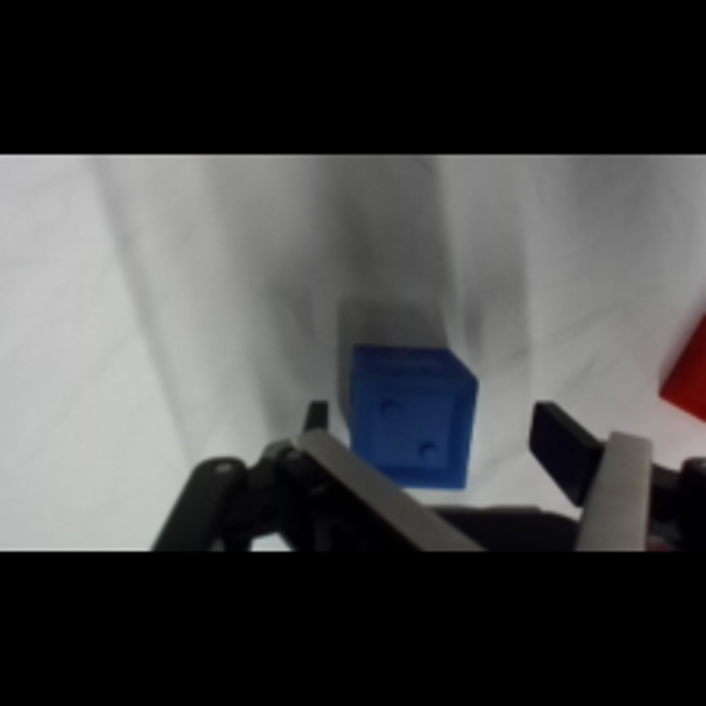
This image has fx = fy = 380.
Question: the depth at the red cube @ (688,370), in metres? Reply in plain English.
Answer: From the viewpoint of this photo, the red cube @ (688,370) is 0.213 metres away.

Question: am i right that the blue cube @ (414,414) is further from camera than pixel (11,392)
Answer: No

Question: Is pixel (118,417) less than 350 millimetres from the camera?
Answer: Yes

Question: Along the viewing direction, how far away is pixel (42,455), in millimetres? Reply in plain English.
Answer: The range from the camera to pixel (42,455) is 236 millimetres.

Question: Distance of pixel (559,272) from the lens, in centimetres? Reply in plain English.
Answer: In this image, the depth of pixel (559,272) is roughly 20.4 centimetres.

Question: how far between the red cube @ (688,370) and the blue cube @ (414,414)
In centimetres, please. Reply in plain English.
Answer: Measured in 3D, the distance from the red cube @ (688,370) to the blue cube @ (414,414) is 16.4 centimetres.

